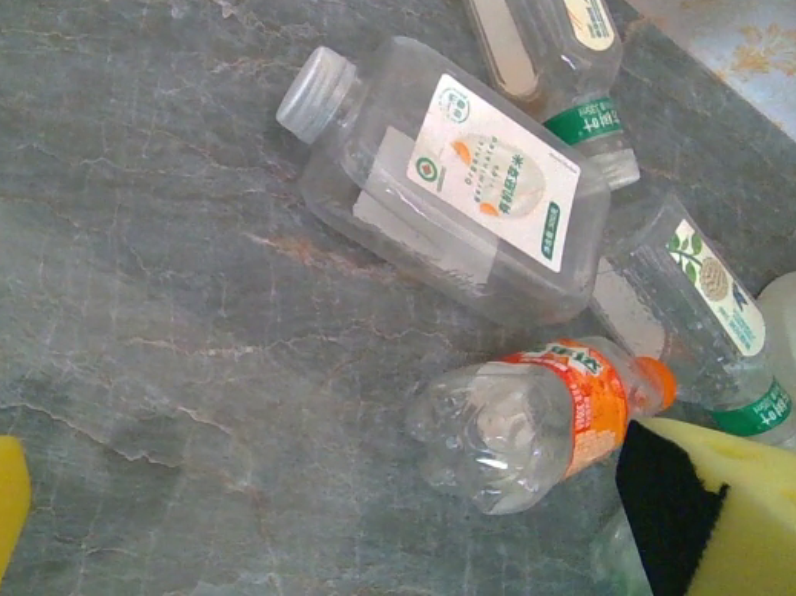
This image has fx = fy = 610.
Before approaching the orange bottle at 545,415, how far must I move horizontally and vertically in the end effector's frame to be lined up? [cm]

Right 8.7 centimeters / down 9.4 centimeters

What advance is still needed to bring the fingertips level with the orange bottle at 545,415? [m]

Around 0.110 meters

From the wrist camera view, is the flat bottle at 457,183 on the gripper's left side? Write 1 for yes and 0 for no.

0

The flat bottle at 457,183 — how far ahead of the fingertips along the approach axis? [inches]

Around 6.9 inches

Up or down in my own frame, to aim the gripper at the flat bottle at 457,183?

Down

